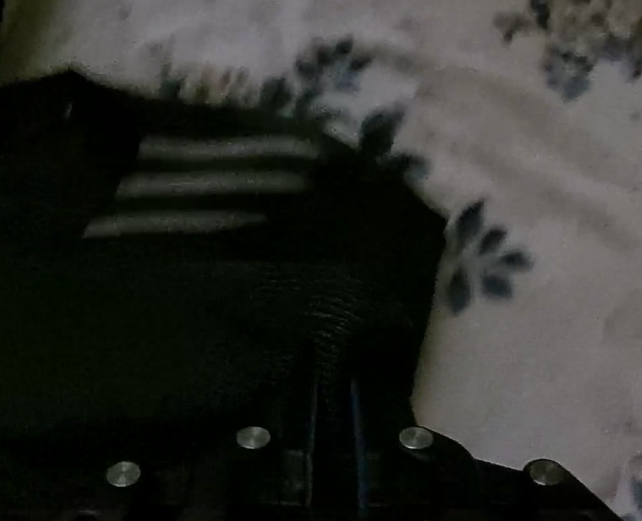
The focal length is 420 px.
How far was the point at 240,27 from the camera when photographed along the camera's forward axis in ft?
0.773

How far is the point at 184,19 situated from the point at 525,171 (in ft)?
0.770

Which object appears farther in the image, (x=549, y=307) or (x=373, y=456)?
(x=549, y=307)

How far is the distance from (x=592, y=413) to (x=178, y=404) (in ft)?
0.719

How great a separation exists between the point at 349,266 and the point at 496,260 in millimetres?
83

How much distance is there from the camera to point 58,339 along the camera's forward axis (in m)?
0.181

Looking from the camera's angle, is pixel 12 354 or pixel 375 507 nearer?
pixel 375 507

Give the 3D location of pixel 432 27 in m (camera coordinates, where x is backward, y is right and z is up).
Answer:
(-0.229, 0.069, 0.145)

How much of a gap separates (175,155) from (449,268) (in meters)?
0.156

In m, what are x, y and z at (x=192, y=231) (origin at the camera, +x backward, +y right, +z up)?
(-0.200, -0.062, 0.014)

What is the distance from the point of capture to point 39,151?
211 mm

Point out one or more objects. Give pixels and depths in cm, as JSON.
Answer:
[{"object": "floral blanket", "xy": [611, 192], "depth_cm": 20.8}]

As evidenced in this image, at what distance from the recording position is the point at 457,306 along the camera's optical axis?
8.23 inches

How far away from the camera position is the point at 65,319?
18.4 centimetres

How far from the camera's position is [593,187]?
209 millimetres

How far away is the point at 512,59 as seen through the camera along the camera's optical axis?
0.731 ft

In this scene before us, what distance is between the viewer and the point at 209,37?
235 mm
